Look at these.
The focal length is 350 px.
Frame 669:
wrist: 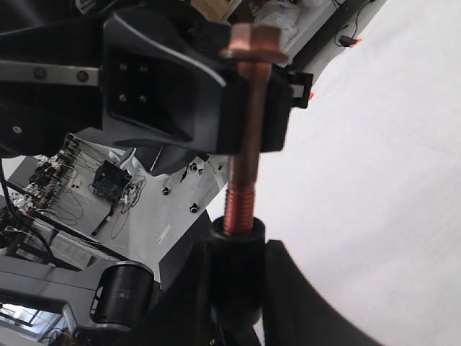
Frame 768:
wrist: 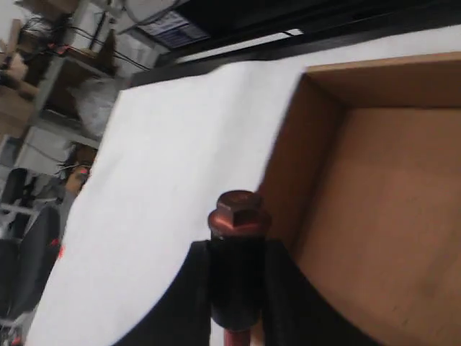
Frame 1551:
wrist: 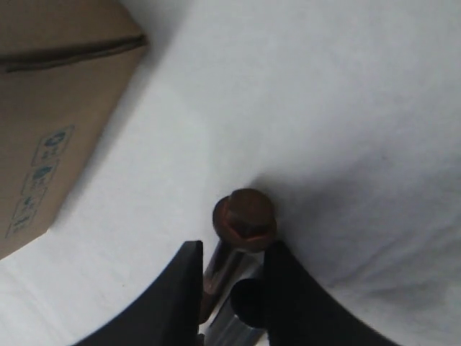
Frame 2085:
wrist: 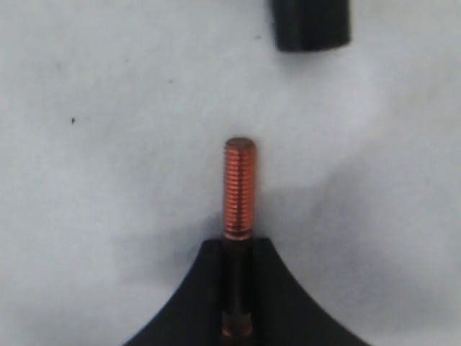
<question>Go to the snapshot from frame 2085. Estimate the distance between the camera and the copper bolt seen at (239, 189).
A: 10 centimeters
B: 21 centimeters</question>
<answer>A</answer>
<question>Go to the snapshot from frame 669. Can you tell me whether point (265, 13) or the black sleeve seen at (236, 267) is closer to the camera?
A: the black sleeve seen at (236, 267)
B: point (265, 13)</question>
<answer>A</answer>
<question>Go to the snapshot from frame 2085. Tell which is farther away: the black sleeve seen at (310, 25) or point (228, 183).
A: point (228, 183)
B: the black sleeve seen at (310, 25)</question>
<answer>A</answer>
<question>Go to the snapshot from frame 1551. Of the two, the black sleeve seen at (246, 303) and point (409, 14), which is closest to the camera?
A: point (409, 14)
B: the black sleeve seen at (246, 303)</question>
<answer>A</answer>
